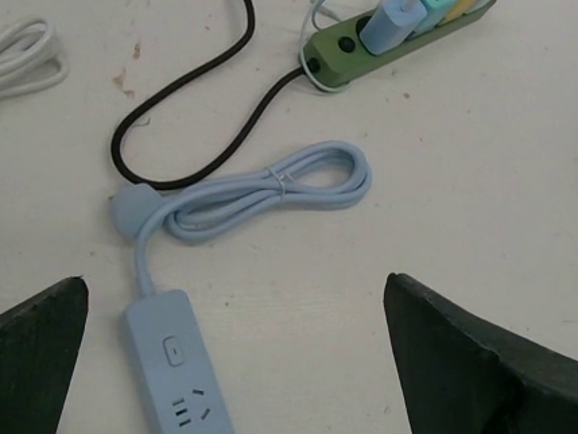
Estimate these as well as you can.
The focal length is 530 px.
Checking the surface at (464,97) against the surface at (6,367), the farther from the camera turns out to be the surface at (464,97).
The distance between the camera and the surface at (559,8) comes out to 64.1 cm.
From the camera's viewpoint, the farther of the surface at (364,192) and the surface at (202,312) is the surface at (364,192).
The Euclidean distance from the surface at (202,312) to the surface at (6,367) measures 28.1 cm.
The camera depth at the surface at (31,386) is 10.9 cm.
